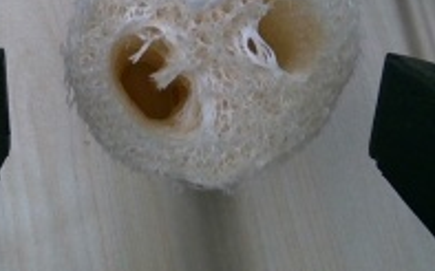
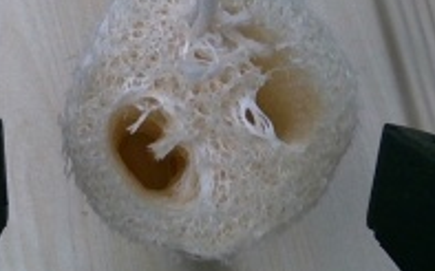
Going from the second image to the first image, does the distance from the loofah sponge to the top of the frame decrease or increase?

decrease

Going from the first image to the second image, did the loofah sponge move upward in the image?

no

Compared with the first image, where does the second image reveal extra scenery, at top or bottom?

top

